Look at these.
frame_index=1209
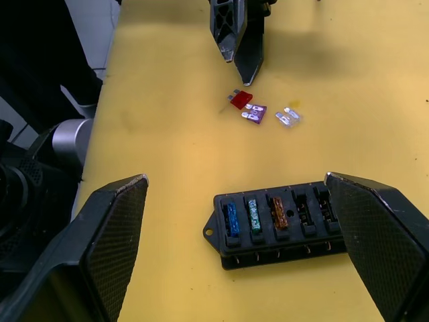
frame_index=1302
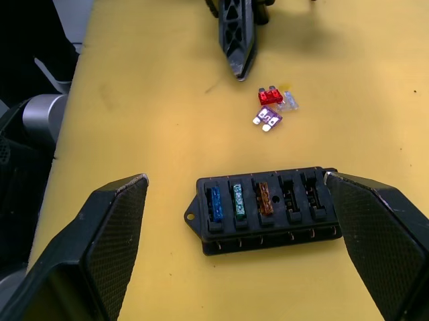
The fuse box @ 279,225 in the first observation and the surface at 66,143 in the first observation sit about 31.7 cm from each other.
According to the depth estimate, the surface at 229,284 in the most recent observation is 16.4 cm from the camera.
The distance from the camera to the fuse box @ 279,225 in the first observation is 16.0 cm.
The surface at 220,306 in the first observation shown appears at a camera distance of 16.7 cm.
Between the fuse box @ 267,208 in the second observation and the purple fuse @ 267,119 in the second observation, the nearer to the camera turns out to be the fuse box.
